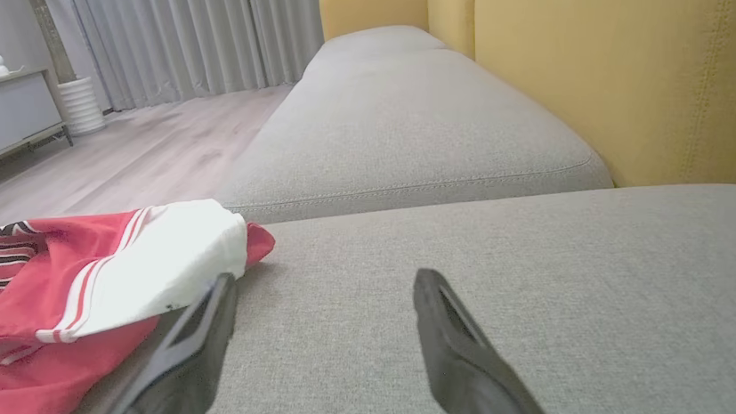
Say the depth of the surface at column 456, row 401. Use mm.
79
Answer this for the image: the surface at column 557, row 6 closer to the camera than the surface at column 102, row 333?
no
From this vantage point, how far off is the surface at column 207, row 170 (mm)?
1849
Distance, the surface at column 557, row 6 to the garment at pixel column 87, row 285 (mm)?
828
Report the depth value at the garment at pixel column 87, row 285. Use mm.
252
